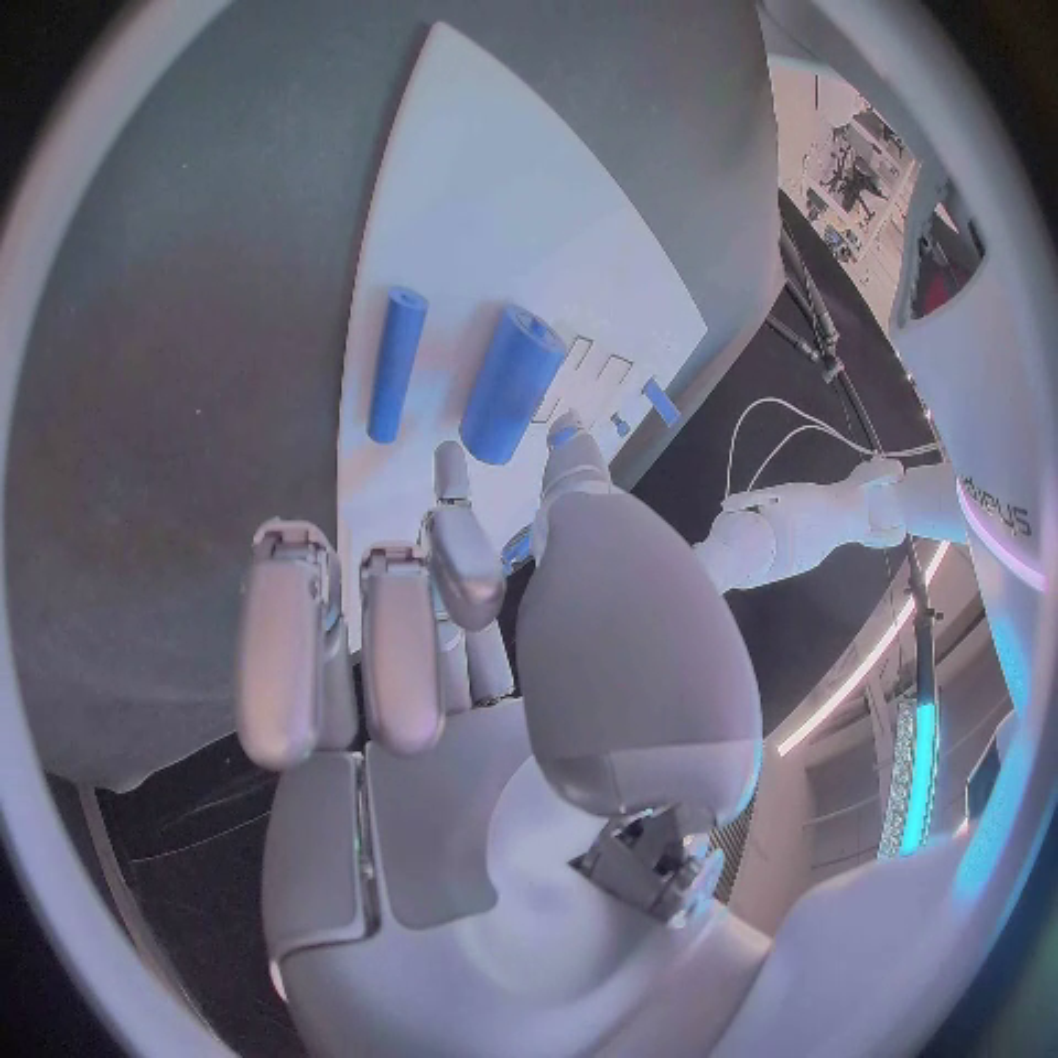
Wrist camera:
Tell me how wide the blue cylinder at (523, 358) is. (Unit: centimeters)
2.9
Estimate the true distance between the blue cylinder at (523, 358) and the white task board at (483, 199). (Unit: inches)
2.1
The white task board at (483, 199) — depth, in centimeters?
8.0
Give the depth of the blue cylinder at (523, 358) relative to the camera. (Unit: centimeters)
11.6
